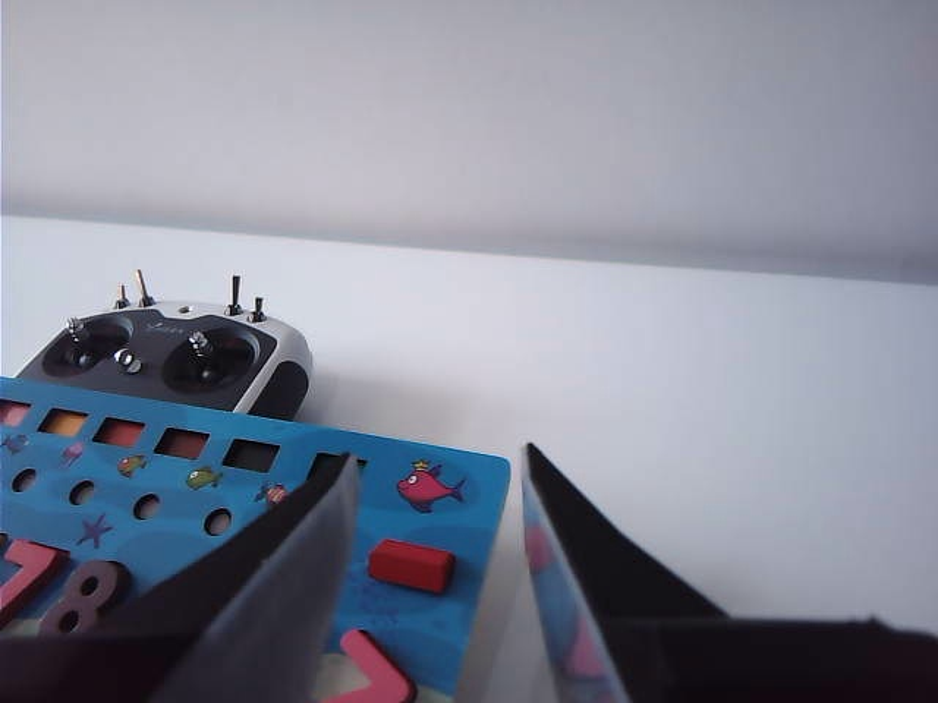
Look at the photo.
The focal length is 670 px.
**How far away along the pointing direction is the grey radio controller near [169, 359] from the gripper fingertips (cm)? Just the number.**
22.7

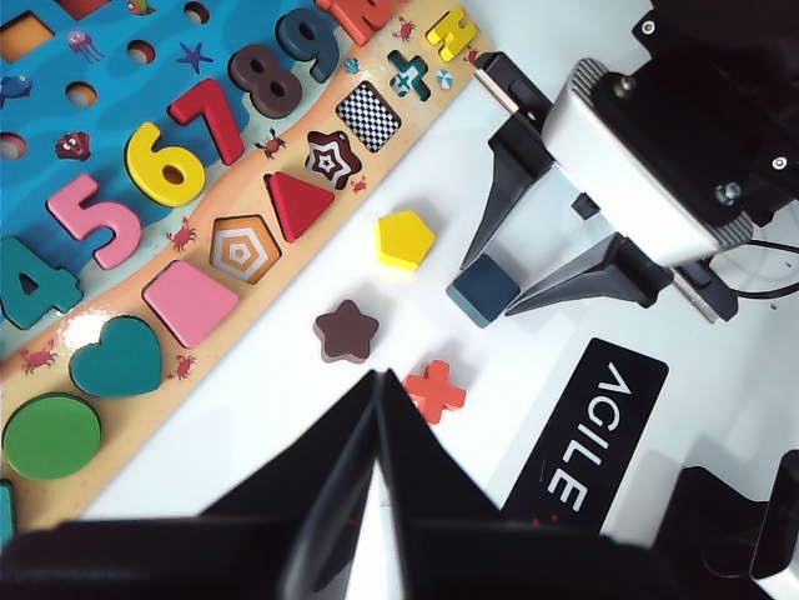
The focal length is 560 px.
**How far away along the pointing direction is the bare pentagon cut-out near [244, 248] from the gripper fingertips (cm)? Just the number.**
15.4

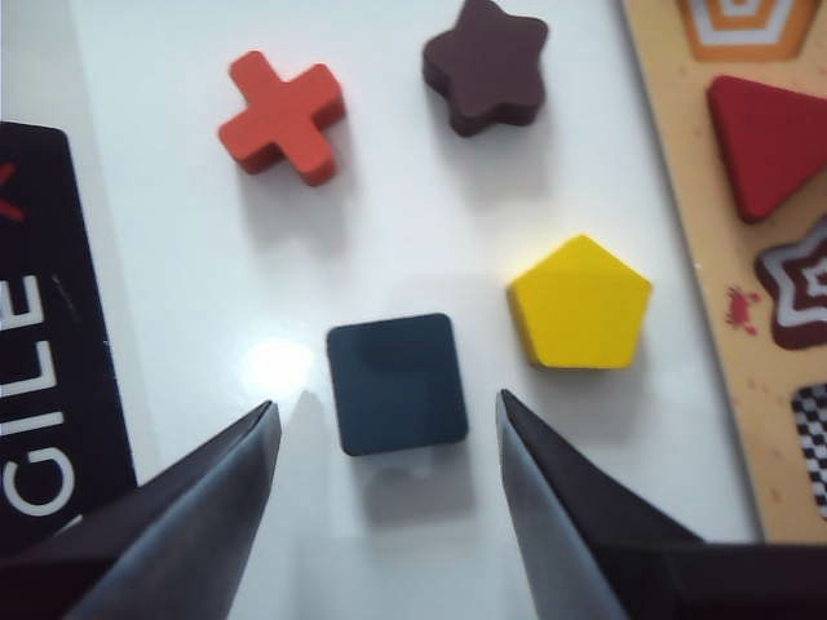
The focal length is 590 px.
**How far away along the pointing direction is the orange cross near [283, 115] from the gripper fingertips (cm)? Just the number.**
4.2

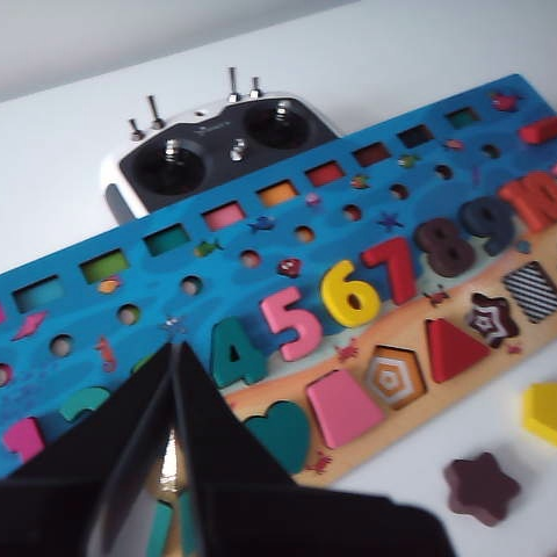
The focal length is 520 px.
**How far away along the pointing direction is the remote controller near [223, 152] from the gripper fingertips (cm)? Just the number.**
24.9

